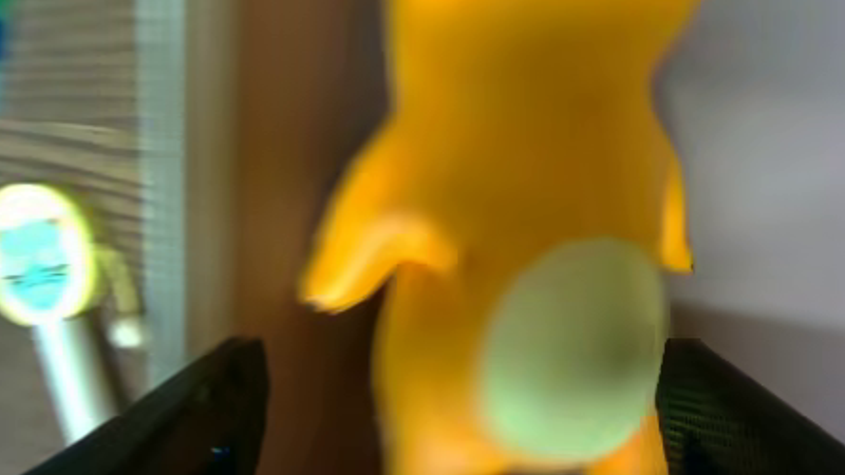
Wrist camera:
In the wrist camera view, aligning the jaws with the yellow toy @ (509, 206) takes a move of one centimetre right and two centimetres up.
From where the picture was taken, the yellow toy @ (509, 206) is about ten centimetres away.
